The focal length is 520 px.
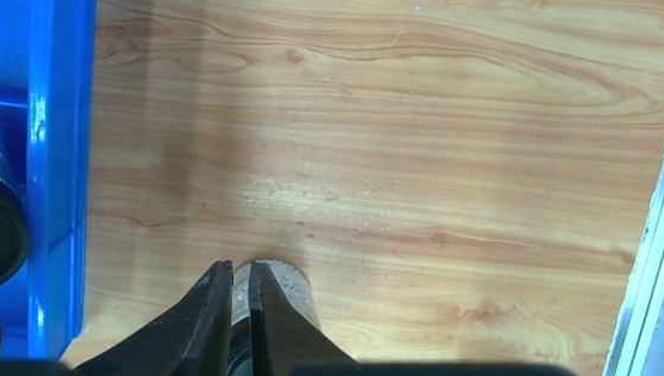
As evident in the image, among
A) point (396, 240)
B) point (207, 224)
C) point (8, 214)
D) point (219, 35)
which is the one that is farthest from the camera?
point (396, 240)

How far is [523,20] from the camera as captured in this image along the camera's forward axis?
35.2 centimetres

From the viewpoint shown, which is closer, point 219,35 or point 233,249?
point 219,35

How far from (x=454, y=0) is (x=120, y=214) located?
260mm

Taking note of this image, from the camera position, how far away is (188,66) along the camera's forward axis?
0.325m

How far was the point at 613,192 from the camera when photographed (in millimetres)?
387

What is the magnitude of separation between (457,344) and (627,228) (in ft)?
0.476

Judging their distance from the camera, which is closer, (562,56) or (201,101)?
(201,101)

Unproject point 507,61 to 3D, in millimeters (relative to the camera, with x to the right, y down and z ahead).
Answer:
(113, -82, 356)

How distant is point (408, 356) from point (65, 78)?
0.302m

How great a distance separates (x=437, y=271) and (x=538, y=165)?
100 millimetres

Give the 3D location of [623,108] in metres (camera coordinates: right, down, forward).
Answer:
(0.193, -0.053, 0.375)

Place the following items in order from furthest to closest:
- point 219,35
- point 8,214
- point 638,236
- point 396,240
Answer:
point 638,236 > point 396,240 > point 219,35 > point 8,214

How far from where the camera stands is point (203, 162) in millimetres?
339

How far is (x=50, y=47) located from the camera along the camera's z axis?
0.764 feet

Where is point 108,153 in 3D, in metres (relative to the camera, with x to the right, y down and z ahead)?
(-0.149, -0.023, 0.327)

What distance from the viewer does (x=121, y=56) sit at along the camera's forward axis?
1.040 feet

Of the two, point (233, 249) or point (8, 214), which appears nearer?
point (8, 214)

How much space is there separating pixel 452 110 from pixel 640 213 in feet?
0.520

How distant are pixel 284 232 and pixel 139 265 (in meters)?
0.105

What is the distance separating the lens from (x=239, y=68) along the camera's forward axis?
1.083 ft

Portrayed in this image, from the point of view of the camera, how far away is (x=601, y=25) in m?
0.360

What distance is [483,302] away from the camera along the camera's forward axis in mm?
391
